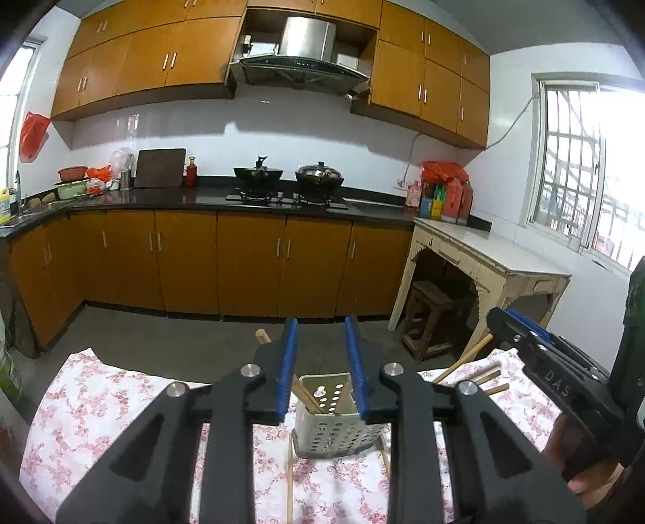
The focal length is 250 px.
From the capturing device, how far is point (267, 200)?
139.5 centimetres

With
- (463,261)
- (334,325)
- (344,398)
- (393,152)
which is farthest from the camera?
(393,152)

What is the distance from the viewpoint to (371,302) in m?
1.69

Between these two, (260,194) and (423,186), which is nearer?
(260,194)

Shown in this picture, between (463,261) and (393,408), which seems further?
(463,261)

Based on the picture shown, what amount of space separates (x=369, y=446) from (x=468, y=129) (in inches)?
82.95

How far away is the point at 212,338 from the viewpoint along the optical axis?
133.5cm

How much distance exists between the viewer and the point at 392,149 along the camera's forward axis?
1.84m

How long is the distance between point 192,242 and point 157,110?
1197mm

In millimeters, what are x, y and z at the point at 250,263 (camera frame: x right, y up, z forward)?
(-409, -3, 1385)

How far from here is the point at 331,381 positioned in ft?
0.96

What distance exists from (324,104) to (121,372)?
1950 mm

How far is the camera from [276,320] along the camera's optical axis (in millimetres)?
1616

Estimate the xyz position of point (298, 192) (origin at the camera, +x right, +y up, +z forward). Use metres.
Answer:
(-0.164, 0.487, 1.664)

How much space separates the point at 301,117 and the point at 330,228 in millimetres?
928

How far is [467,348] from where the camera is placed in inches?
36.46

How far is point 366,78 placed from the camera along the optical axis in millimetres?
1189
